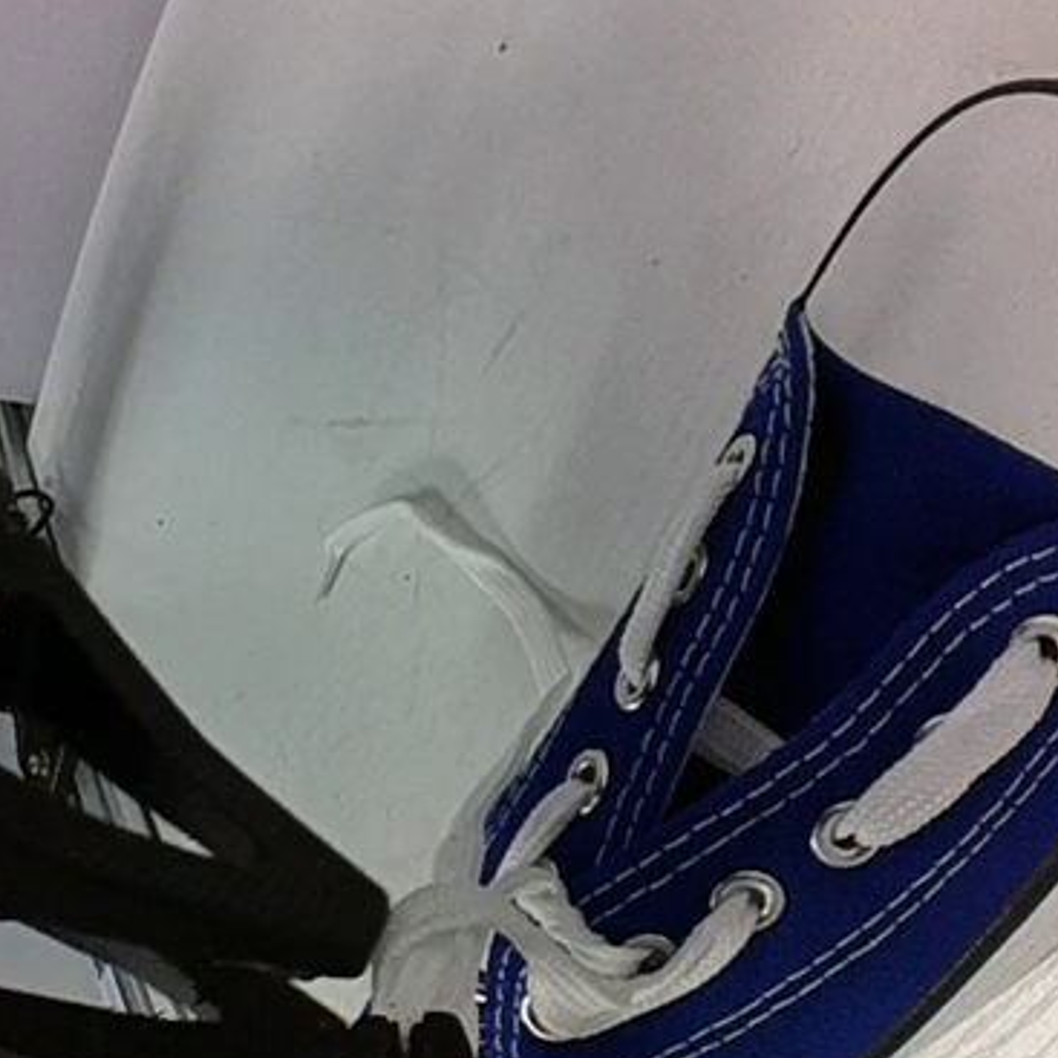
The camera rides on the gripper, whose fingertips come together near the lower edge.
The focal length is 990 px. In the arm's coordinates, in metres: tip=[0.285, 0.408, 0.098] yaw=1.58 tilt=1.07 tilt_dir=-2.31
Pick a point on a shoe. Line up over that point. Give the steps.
Shoe: at (935, 661)
Spot straight below the gripper: (683, 972)
Gap right in the picture ≈ 0.031 m
Gap up in the picture ≈ 0.039 m
Picture right, in the arm's axes = (cos(yaw), sin(yaw)) = (cos(1.58), sin(1.58)) = (-0.009, 1.000)
Picture up, in the arm's axes = (-sin(yaw), cos(yaw)) = (-1.000, -0.009)
Move = gap right × picture right + gap up × picture up = 0.031 × (-0.009, 1.000) + 0.039 × (-1.000, -0.009) = (-0.039, 0.031) m
Target = tip + move = (0.285, 0.408) + (-0.039, 0.031) = (0.246, 0.439) m
Length of the move = √((-0.039)² + 0.031²) = 0.050 m
Lined up before moving (within 0.02 m)? 0.050 ≥ 0.02, so no
